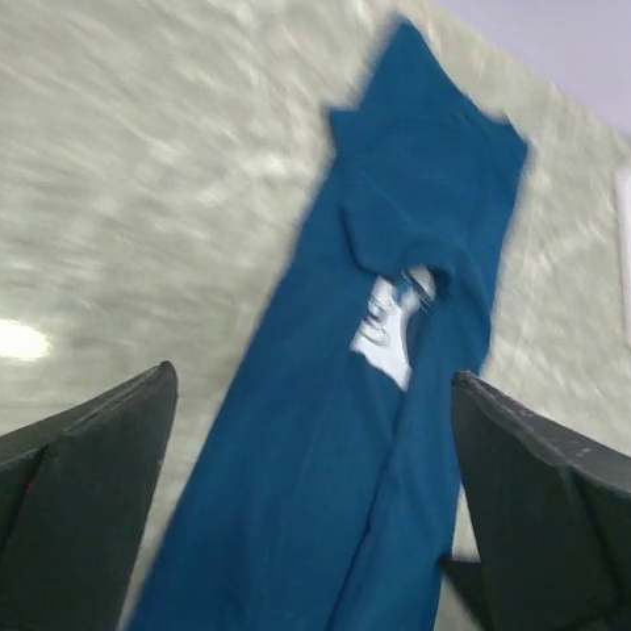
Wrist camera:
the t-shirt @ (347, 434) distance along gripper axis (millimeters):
116
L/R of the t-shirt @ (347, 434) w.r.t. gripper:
right
